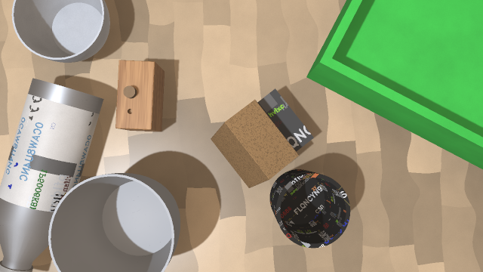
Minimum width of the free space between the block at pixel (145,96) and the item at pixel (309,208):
12.5 centimetres
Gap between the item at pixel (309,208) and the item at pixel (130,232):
8.2 centimetres
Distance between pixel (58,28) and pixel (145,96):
13.4 centimetres
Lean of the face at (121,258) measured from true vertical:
10°
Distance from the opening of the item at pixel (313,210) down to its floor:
9.7 centimetres
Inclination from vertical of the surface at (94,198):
8°
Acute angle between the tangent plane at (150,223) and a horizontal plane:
0°
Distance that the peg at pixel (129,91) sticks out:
0.7 centimetres
